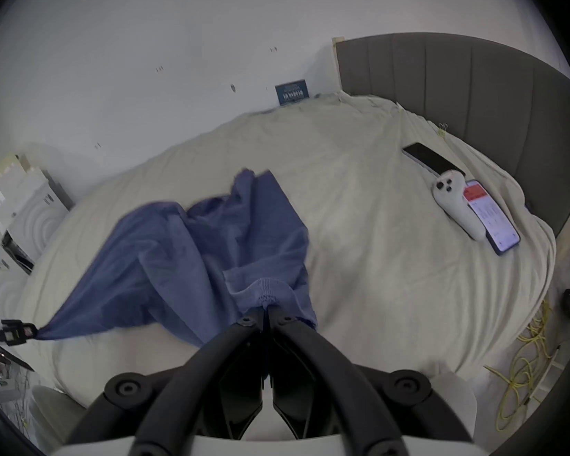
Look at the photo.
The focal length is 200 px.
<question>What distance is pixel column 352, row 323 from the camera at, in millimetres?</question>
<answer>202 mm</answer>
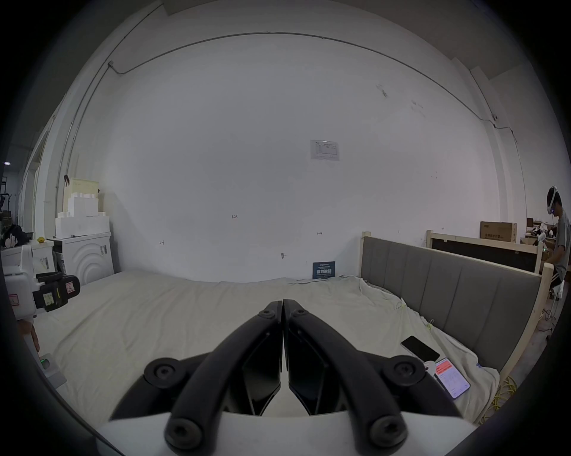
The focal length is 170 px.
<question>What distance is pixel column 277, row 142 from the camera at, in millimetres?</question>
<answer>1163 mm</answer>
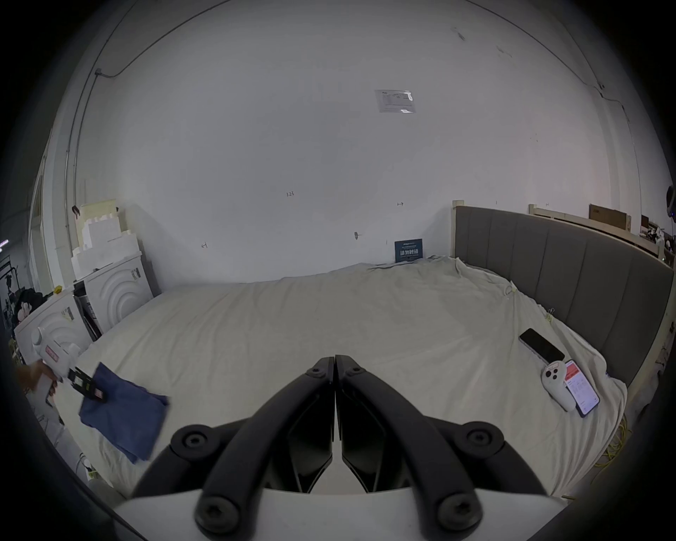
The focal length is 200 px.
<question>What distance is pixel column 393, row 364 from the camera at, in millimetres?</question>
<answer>432 mm</answer>
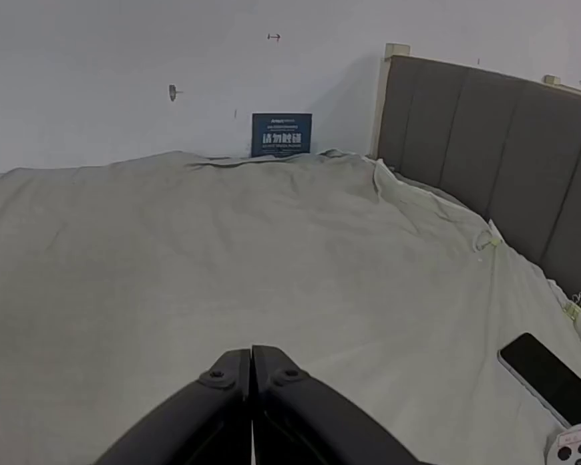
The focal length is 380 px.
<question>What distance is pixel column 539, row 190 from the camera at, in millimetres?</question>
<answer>532 mm</answer>
